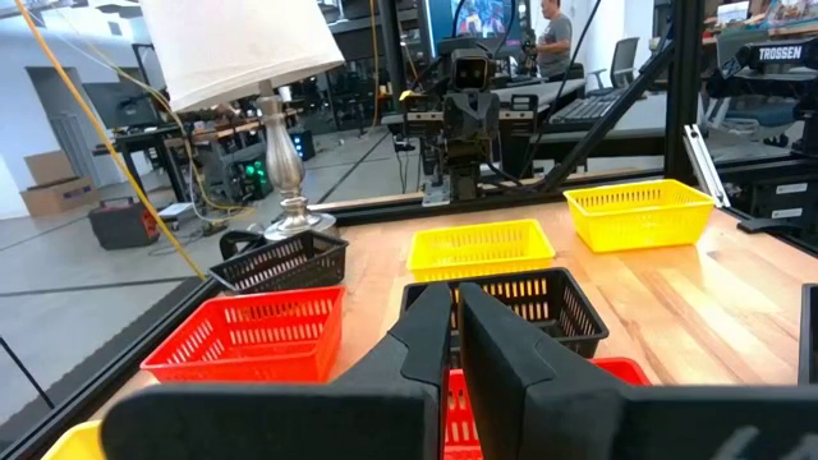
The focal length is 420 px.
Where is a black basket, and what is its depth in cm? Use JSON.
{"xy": [304, 263], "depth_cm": 51.2}
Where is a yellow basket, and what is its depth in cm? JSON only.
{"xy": [643, 215], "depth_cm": 49.2}
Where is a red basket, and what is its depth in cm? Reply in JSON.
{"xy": [262, 337], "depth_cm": 43.3}
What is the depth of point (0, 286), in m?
3.311
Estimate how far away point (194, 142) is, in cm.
422.1
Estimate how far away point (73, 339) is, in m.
2.298
